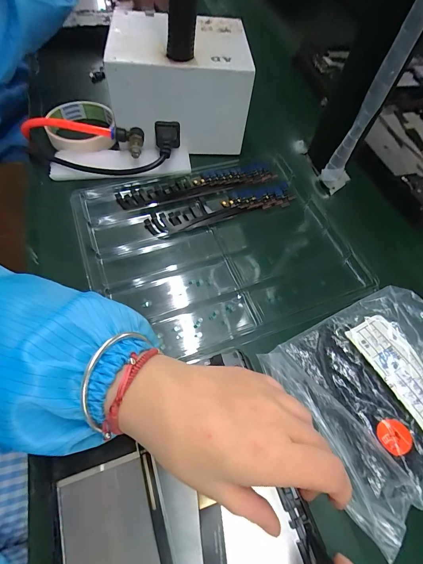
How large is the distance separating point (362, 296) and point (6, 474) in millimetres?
435

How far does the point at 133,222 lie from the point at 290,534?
0.295 m

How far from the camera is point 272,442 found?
0.502 feet

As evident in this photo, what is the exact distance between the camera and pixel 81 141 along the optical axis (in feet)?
1.169

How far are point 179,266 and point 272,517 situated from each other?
0.691 ft

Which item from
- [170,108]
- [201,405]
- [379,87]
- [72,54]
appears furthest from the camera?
[72,54]

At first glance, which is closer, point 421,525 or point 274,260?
point 421,525

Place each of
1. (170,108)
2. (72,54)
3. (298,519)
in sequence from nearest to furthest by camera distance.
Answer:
(298,519)
(170,108)
(72,54)

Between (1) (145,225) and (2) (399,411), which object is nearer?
(2) (399,411)

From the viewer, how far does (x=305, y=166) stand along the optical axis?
1.265 ft

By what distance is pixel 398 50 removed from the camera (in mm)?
247

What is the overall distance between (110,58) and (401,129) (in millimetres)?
385

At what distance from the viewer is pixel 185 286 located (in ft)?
0.961

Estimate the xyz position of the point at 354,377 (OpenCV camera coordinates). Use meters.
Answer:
(0.119, 0.079, 0.250)

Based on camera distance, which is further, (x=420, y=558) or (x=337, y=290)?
(x=337, y=290)

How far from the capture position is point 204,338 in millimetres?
269

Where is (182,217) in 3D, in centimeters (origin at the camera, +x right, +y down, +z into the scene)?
(-3.2, -7.1, 33.3)

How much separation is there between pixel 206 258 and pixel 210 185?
103 millimetres

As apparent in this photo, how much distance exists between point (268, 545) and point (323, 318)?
176 millimetres

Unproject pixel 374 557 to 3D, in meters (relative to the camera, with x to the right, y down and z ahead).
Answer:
(0.106, 0.179, 0.195)

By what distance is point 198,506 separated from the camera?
0.613 ft

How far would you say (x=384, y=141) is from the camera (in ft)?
1.331

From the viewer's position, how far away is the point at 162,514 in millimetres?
182
